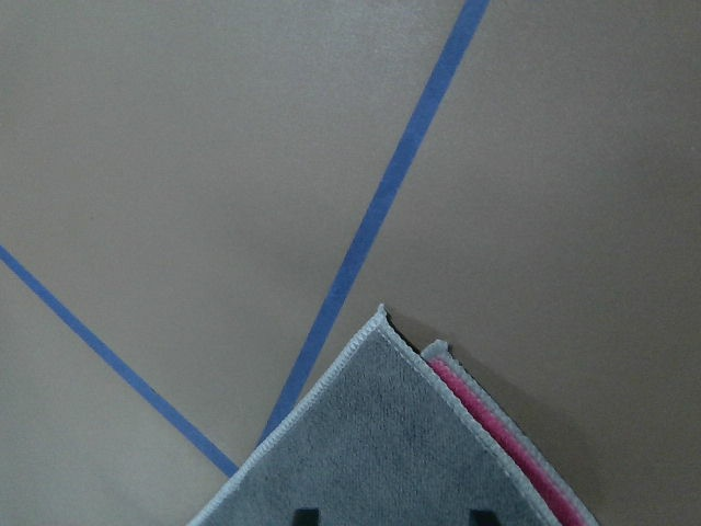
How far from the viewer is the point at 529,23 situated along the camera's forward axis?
20.8 centimetres

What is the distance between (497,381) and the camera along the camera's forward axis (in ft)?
0.72

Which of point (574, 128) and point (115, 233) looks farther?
point (115, 233)

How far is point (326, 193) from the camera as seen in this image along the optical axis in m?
0.26

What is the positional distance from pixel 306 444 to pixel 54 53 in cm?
31.9

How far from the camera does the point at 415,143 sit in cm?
23.2

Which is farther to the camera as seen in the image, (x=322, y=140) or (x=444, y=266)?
(x=322, y=140)

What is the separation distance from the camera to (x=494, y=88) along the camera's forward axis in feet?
0.71

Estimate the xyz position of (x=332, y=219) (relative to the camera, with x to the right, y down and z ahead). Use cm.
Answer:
(-0.9, -2.1, 25.4)

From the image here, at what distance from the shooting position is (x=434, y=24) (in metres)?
0.23

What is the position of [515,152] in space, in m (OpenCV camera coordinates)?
(0.069, -0.046, 0.212)

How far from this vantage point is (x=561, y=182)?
0.20 meters

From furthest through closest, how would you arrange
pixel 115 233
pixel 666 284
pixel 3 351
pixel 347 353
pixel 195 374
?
1. pixel 3 351
2. pixel 115 233
3. pixel 195 374
4. pixel 347 353
5. pixel 666 284

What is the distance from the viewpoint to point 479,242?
22.1cm

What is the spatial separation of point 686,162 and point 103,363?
1.134 ft

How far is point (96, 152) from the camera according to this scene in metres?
0.34

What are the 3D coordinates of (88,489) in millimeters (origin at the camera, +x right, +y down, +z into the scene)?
(-184, 160, 352)

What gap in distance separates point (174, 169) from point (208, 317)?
0.300ft

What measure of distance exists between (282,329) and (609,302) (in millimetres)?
158

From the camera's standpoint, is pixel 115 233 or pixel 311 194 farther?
pixel 115 233

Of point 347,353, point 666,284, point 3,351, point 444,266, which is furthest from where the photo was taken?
point 3,351

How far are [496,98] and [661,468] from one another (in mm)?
160

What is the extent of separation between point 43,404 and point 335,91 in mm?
317
